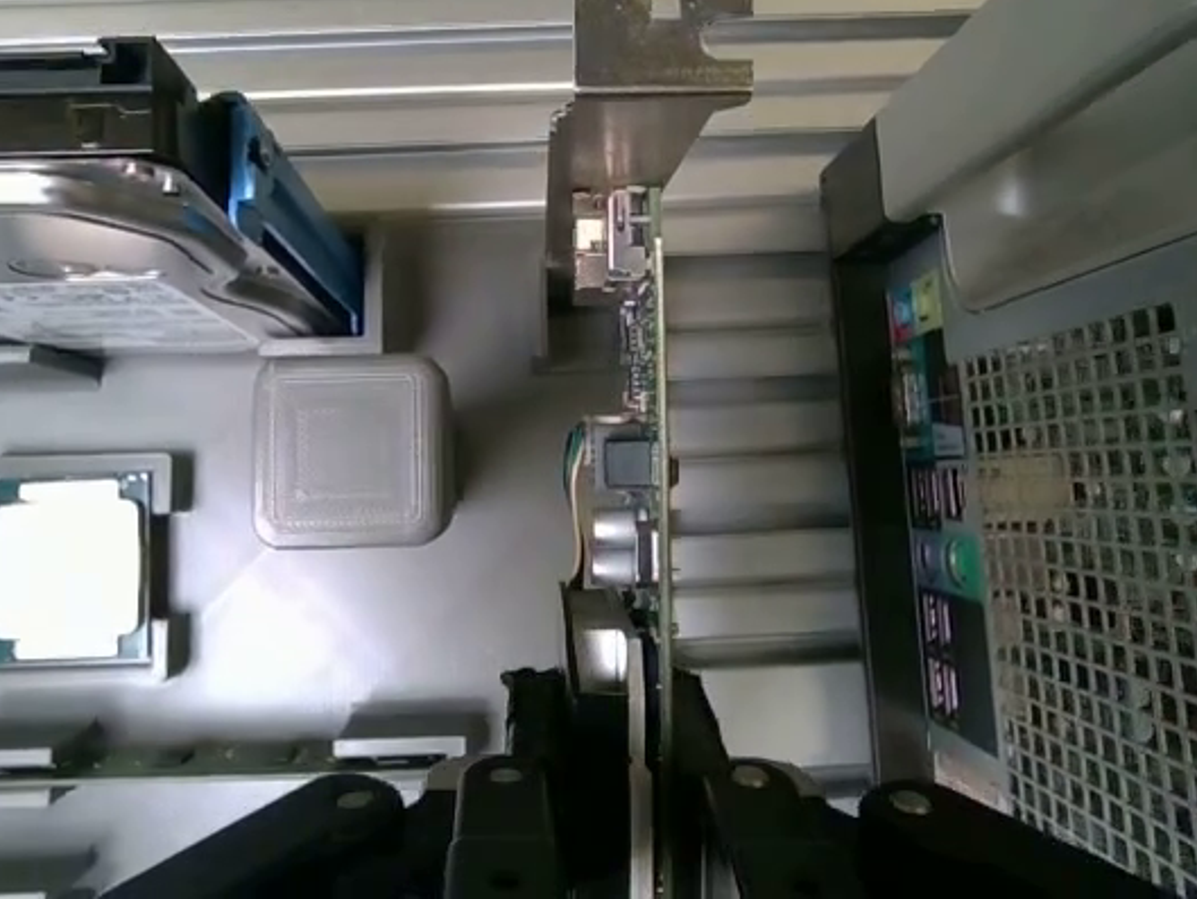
If the lens is focused on the processor at pixel (73, 567), should I tell the photographer to turn the focus nearer or farther to sharpen the hard drive at pixel (41, 245)? Answer: Nearer.
A guess about which side of the square grey block at pixel (351, 454) the processor at pixel (73, 567) is on turned out incorrect. Which side was guessed, left or right? Answer: Right.
Moving at the same steady speed straight from the camera, which could the gripper reach last, the hard drive at pixel (41, 245) or the processor at pixel (73, 567)? Answer: The processor.
Moving from the processor at pixel (73, 567) to the square grey block at pixel (351, 454), does the horizontal pixel coordinate increase? Answer: Yes.
